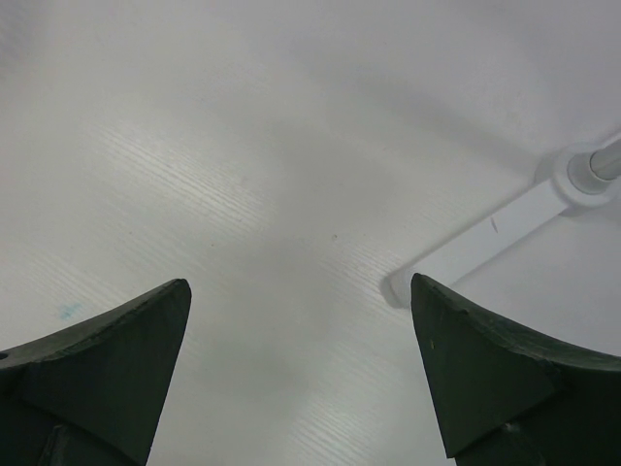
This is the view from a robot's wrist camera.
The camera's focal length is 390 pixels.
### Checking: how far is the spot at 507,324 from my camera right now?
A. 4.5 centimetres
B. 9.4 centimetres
B.

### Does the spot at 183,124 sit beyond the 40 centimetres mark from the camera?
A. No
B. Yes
A.

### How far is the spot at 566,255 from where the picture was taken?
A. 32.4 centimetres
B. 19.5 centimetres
A.

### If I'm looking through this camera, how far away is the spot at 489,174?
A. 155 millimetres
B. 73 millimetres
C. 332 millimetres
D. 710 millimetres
C.

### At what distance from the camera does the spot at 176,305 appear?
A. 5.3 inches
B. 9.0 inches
A.

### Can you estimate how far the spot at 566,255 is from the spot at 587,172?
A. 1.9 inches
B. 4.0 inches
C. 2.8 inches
C.

